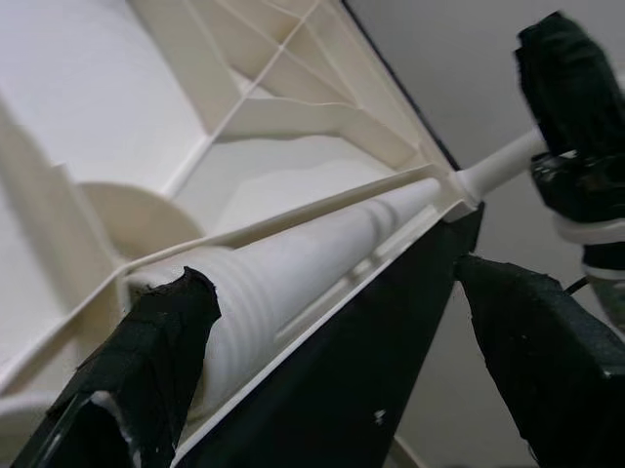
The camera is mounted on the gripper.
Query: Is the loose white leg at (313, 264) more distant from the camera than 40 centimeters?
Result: no
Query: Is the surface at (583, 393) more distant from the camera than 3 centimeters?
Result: yes
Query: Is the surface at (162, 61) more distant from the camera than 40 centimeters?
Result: no
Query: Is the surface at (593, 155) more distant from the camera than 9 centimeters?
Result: yes
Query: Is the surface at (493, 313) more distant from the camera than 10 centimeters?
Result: no
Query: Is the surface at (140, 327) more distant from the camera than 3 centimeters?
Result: yes
